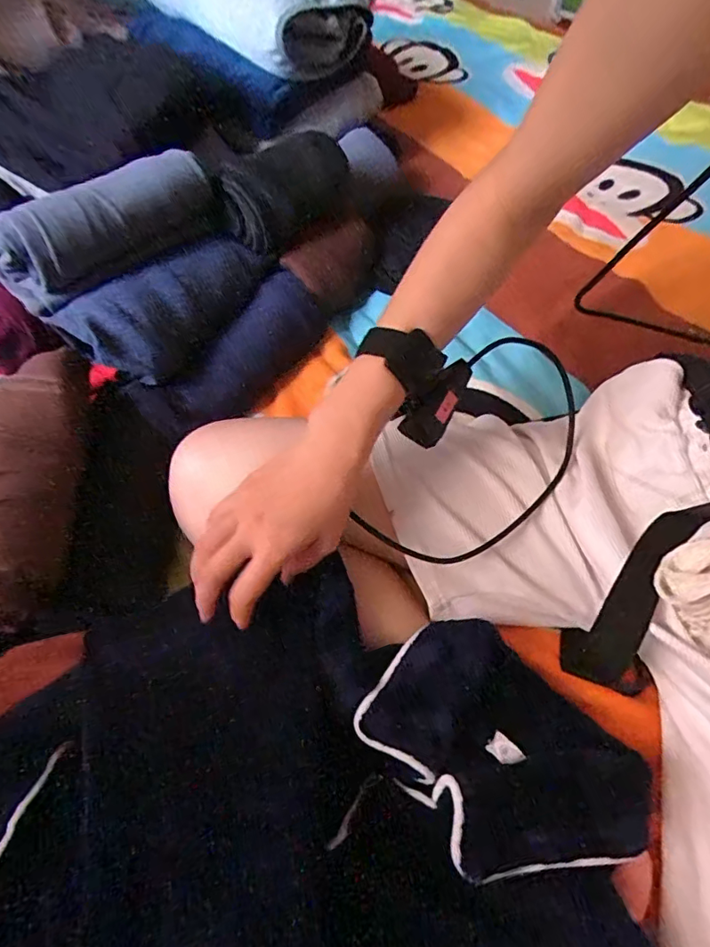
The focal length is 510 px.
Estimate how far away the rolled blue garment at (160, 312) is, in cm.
56.1
